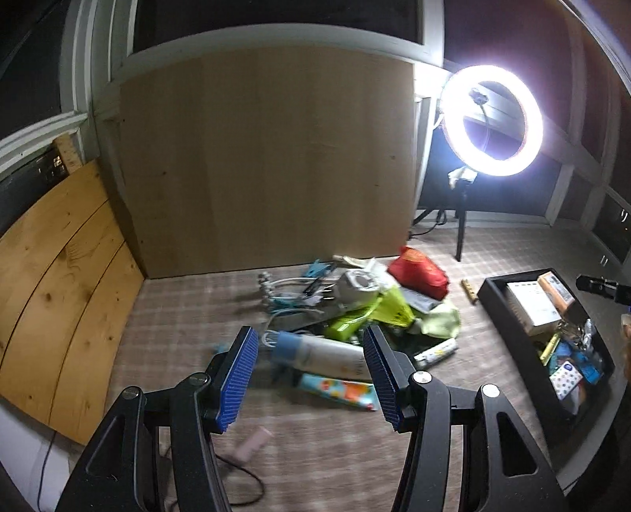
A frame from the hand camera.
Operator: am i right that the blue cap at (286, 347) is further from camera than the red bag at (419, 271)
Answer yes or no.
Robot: No.
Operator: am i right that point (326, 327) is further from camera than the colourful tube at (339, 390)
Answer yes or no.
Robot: Yes.
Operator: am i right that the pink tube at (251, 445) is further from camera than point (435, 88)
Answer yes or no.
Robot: No.
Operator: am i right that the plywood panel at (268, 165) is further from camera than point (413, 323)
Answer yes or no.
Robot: Yes.
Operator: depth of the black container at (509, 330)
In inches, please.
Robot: 12.3
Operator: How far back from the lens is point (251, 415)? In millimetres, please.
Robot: 245
